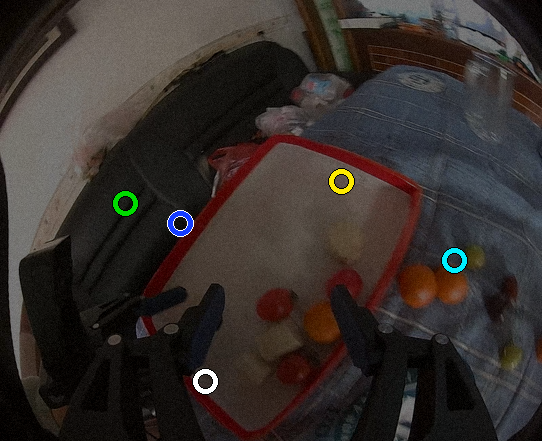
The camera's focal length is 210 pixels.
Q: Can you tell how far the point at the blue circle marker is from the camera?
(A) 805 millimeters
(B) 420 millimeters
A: (A)
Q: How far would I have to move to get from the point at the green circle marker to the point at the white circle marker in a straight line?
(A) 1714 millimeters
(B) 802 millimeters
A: (B)
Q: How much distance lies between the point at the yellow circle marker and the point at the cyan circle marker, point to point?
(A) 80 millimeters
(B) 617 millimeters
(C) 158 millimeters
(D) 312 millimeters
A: (C)
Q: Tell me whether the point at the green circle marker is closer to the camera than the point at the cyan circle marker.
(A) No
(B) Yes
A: (A)
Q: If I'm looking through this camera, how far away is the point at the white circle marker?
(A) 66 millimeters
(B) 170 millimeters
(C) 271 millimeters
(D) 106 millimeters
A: (B)
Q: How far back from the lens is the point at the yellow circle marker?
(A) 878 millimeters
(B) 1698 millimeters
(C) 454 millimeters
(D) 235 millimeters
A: (D)
